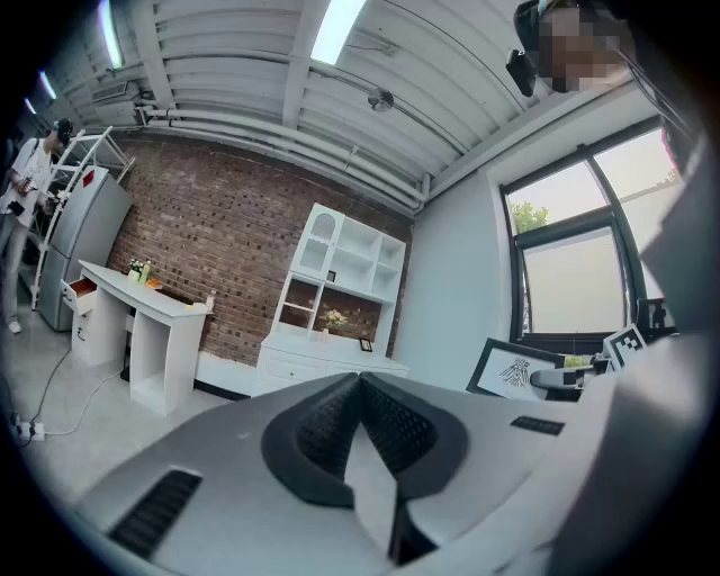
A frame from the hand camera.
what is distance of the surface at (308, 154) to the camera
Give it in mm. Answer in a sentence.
The z-distance from the camera to the surface at (308, 154) is 1473mm.
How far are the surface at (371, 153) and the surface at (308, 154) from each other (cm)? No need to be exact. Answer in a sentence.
A straight line from the surface at (371, 153) to the surface at (308, 154) would be 78cm long.
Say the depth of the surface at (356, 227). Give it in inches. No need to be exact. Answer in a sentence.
From the viewpoint of this photo, the surface at (356, 227) is 63in away.
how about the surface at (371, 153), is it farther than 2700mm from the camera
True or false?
false
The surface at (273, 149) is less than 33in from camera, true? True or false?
false
